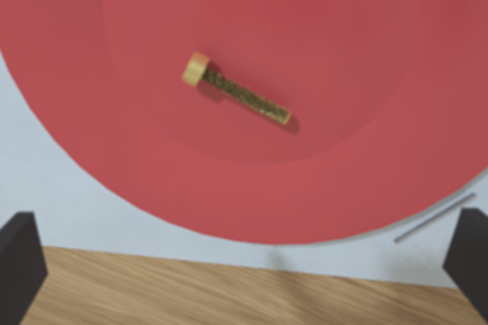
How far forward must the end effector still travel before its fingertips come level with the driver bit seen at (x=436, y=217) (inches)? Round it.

3 in

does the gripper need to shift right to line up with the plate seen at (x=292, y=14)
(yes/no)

yes

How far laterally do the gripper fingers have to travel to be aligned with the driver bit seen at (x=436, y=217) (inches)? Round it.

right: 5 in

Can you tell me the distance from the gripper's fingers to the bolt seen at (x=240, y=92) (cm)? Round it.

8 cm

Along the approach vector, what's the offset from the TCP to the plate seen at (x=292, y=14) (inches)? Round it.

3 in

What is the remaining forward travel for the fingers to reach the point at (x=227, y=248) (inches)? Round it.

5 in

